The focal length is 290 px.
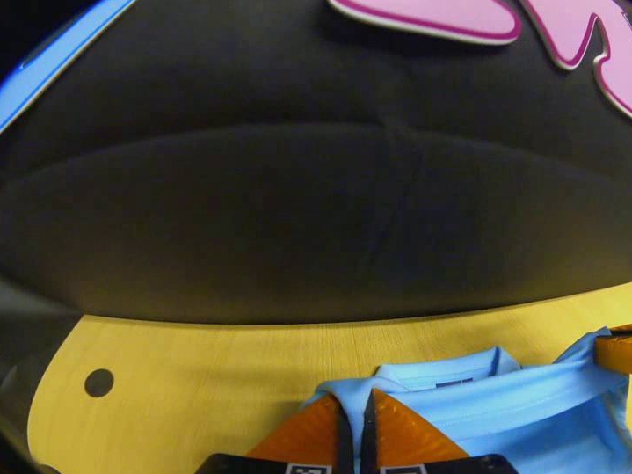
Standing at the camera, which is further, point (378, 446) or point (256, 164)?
point (256, 164)

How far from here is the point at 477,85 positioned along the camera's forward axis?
0.116 m

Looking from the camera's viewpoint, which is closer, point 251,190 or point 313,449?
point 313,449

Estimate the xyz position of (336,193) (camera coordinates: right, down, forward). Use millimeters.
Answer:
(12, -32, 178)

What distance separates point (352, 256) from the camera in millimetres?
218

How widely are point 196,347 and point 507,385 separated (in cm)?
31.8

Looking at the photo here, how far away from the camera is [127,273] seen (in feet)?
0.746

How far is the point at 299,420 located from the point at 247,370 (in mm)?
184

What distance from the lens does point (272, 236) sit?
20.3 cm

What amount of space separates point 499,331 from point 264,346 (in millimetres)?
279

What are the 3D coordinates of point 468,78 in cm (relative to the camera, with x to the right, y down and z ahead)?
(7.7, -10.2, 11.4)

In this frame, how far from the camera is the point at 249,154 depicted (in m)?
0.157

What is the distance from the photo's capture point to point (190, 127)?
0.138m

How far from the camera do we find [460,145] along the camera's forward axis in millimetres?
147

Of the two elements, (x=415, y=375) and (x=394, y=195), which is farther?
(x=415, y=375)

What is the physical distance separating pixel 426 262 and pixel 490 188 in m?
0.090

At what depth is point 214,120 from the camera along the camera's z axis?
0.137 metres

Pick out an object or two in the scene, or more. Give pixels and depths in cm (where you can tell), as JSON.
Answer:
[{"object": "light blue shirt", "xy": [528, 422]}, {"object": "wooden counter", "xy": [193, 399], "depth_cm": 21.8}]
